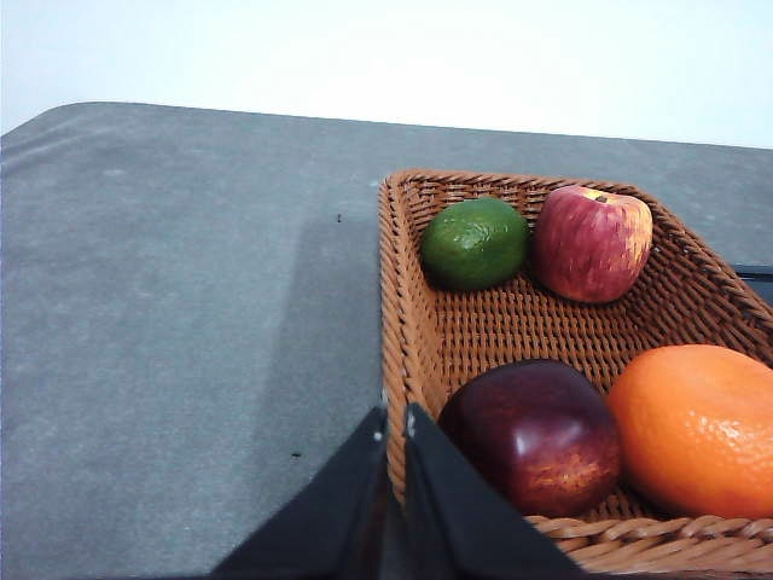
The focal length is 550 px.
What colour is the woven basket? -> The woven basket is brown.
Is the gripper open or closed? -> The gripper looks closed or almost closed, with its two fingertips close together.
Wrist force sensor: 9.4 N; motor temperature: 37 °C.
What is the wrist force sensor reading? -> The wrist force sensor reads 9.4 N.
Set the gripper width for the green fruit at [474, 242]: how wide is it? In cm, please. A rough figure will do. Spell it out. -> Seven centimetres.
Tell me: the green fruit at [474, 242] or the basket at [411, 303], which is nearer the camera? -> The basket.
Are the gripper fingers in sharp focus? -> No, the gripper fingers look blurry.
